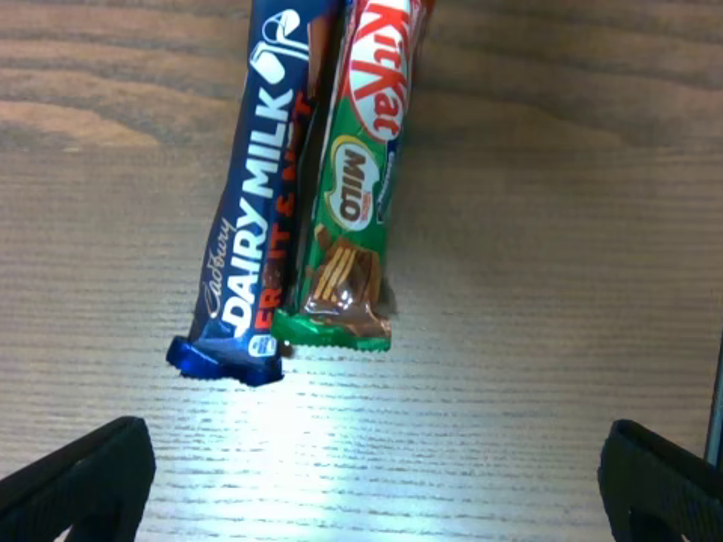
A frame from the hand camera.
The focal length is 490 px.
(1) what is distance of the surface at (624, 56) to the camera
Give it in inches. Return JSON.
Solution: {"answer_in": 6.4}
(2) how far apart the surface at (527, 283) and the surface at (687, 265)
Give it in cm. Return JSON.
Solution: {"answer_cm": 5.7}
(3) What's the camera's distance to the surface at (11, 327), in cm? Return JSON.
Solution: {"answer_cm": 18.3}
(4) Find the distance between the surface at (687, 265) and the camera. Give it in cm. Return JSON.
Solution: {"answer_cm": 17.0}
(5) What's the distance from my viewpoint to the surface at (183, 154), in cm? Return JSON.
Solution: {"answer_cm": 17.2}
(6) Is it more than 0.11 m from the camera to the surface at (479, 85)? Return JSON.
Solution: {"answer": true}
